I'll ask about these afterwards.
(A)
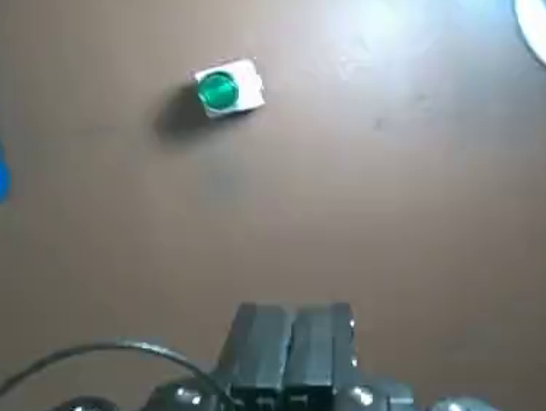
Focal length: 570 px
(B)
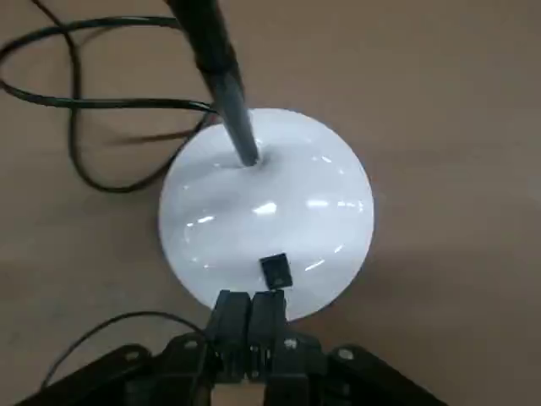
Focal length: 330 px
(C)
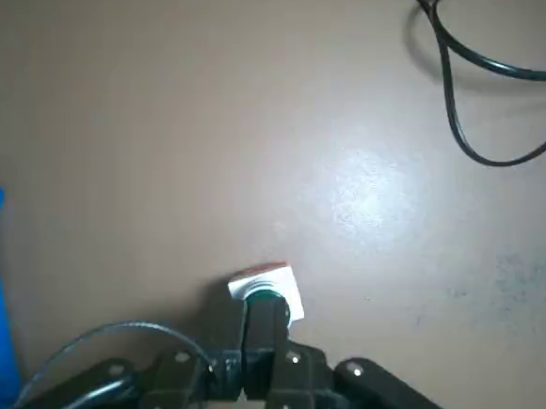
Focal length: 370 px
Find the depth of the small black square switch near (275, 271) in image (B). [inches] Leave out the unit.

7.3

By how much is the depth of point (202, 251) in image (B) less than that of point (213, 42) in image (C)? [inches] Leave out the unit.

1.5

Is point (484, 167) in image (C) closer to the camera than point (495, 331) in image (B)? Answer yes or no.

no

